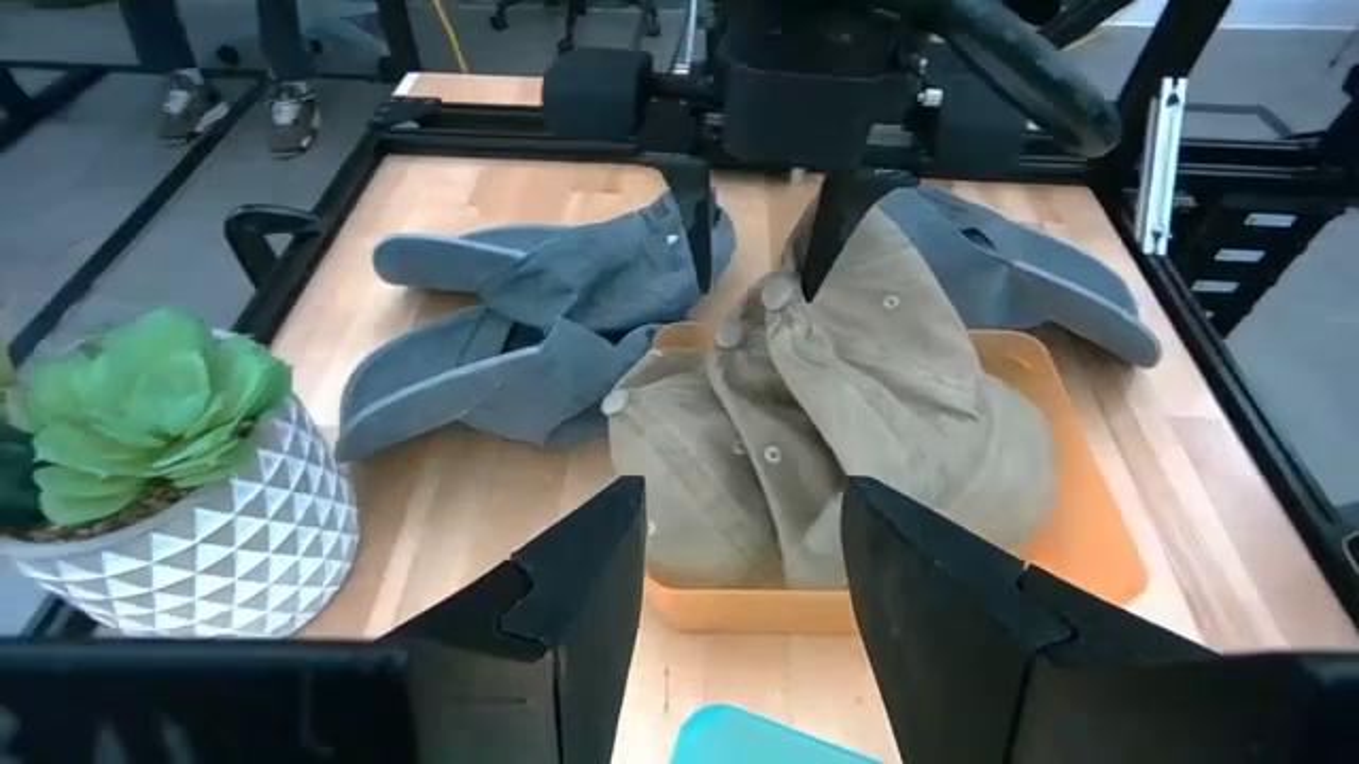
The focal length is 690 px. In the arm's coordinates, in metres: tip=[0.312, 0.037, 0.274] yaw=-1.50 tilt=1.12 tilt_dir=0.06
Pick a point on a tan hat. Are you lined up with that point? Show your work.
Tan hat: at (676, 446)
Going straight down, the gripper lands: below the image
Offset right in the image ≈ -0.012 m
Offset up in the image ≈ 0.150 m
Image right, in the arm's axes = (cos(yaw), sin(yaw)) = (cos(-1.50), sin(-1.50)) = (0.071, -0.997)
Image up, in the arm's axes = (-sin(yaw), cos(yaw)) = (0.997, 0.071)
Move = offset right × image right + offset up × image up = -0.012 × (0.071, -0.997) + 0.150 × (0.997, 0.071) = (0.149, 0.023) m
Target = tip + move = (0.312, 0.037) + (0.149, 0.023) = (0.461, 0.060) m
Length of the move = √(0.149² + 0.023²) = 0.151 m
Lined up (within 0.02 m)? 0.151 ≥ 0.02, so no
